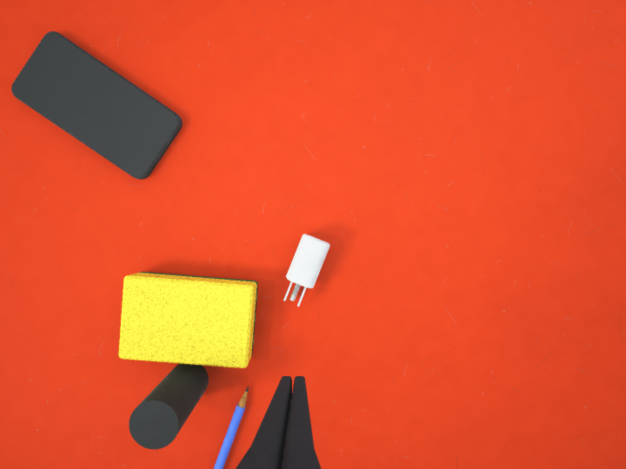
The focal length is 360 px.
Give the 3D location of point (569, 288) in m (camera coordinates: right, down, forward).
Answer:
(0.236, 0.050, 0.329)

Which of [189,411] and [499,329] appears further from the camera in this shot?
[499,329]

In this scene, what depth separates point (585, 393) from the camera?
0.332m

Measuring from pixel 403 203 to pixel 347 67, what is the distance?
0.133m

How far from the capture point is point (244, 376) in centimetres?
32.9

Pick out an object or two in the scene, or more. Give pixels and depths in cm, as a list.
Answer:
- phone (96, 105): 31.4 cm
- pen (231, 432): 32.2 cm
- sponge (188, 320): 29.8 cm
- charger (306, 264): 30.1 cm
- cylinder (168, 406): 25.4 cm

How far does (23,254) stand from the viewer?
32.5 centimetres

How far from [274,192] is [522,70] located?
25.0 cm

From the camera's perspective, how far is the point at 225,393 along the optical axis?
0.329m

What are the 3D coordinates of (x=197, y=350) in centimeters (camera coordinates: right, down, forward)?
(-9.6, 9.7, 29.9)

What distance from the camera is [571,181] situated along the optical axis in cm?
32.7

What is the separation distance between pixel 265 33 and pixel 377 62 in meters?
0.104

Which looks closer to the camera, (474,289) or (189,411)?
(189,411)

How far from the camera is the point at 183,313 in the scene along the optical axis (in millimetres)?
298

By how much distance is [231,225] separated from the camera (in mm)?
326

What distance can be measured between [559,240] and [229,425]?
348mm

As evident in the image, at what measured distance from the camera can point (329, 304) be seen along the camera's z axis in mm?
328

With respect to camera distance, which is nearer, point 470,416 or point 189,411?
point 189,411
